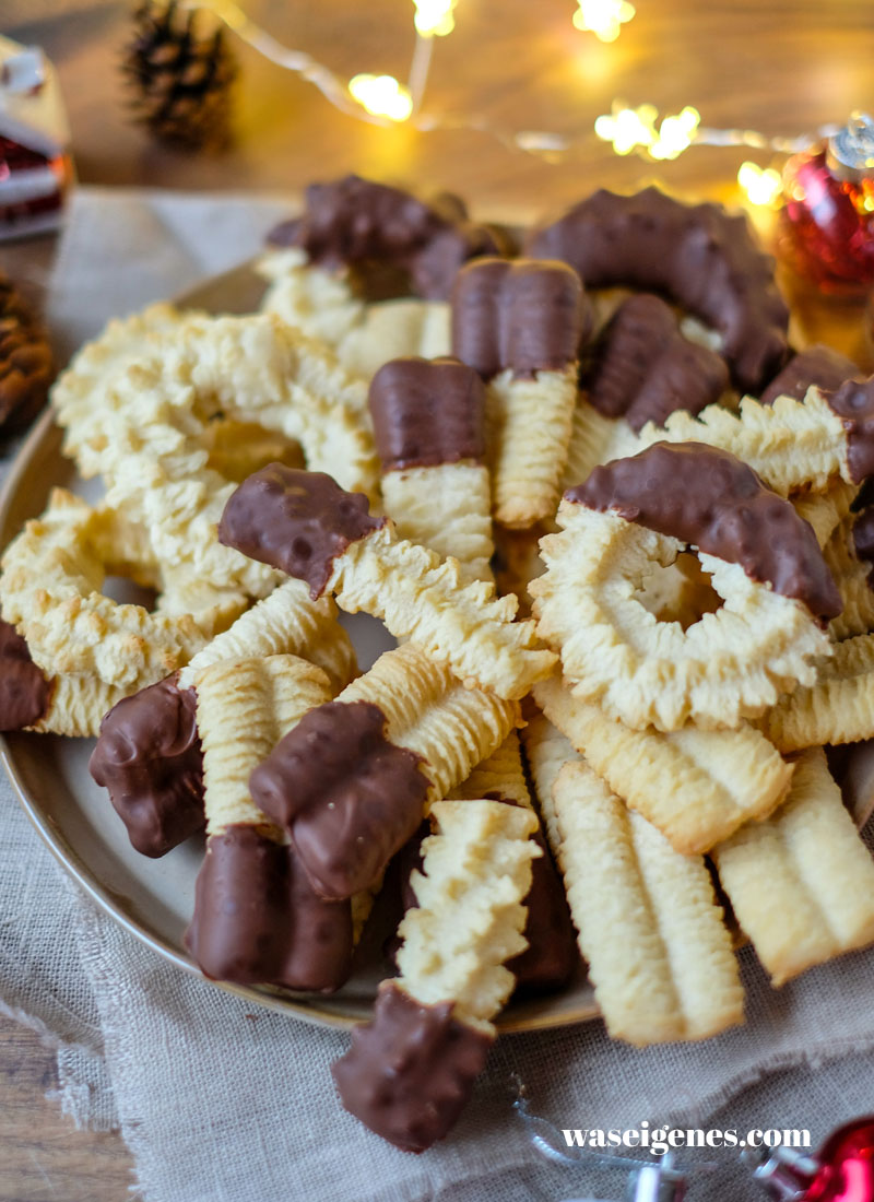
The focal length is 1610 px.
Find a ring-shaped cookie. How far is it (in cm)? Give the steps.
Location: (186, 417)
Endpoints: (82, 472), (363, 384)
Span in the image = √((363 − 82)² + (472 − 384)²) = 294 px
Physical span ≈ 6.1 cm
Distance = focal length × physical span / span in the image = 1610 × 6.1 / 294 = 33.4 cm
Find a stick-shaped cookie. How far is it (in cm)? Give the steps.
Location: (444, 976)
Endpoints: (391, 1142), (502, 803)
Span in the image = √((502 − 391)² + (1142 − 803)²) = 357 px
Physical span ≈ 6.1 cm
Distance = focal length × physical span / span in the image = 1610 × 6.1 / 357 = 27.5 cm
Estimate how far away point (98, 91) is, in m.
0.488
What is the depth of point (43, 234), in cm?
44.7
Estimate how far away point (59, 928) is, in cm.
32.7
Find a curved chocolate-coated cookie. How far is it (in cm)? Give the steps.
Location: (717, 515)
Endpoints: (606, 464), (839, 593)
Span in the image = √((839 − 606)² + (593 − 464)²) = 266 px
Physical span ≈ 4.8 cm
Distance = focal length × physical span / span in the image = 1610 × 4.8 / 266 = 29.1 cm
